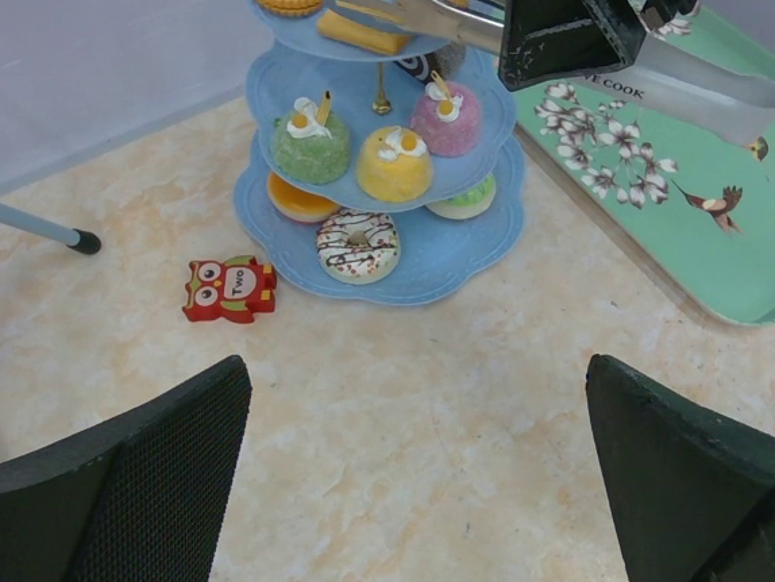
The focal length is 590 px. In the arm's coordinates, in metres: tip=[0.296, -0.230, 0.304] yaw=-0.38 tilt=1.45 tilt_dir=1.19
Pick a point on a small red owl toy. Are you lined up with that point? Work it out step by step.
Small red owl toy: pixel (231, 289)
Where the gripper would land if lowered straight down: (408, 559)
Offset right in the image ≈ -0.143 m
Offset up in the image ≈ 0.194 m
Image right, in the arm's axes = (cos(yaw), sin(yaw)) = (cos(-0.38), sin(-0.38)) = (0.929, -0.371)
Image up, in the arm's axes = (-sin(yaw), cos(yaw)) = (0.371, 0.929)
Move = offset right × image right + offset up × image up = -0.143 × (0.929, -0.371) + 0.194 × (0.371, 0.929) = (-0.061, 0.233) m
Goal = tip + move = (0.296, -0.230) + (-0.061, 0.233) = (0.235, 0.003) m
Length of the move = √((-0.061)² + 0.233²) = 0.241 m
Lined up (within 0.02 m)? 0.241 ≥ 0.02, so no
